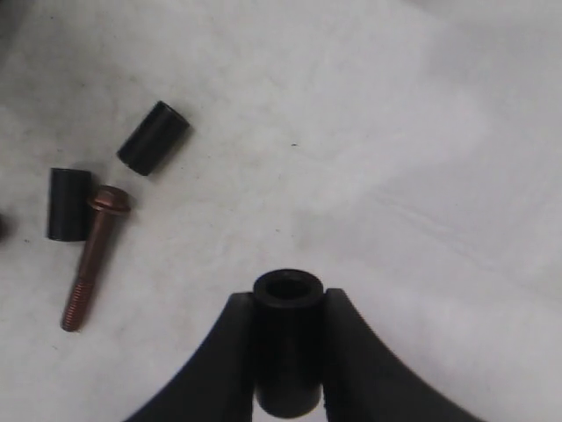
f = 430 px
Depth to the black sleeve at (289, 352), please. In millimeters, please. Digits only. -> 103
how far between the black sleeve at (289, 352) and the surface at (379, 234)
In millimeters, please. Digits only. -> 118
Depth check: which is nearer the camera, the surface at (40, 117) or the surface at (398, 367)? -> surface at (398, 367)
